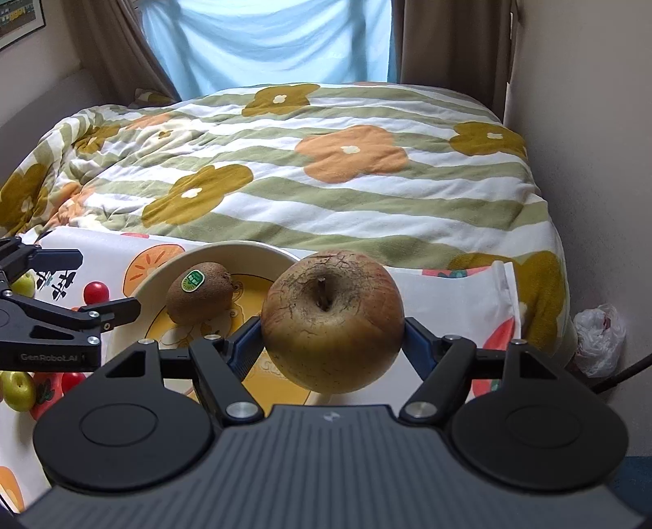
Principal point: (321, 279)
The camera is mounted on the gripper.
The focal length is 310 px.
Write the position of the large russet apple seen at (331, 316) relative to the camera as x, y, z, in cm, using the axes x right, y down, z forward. (0.1, 2.5, 11.3)
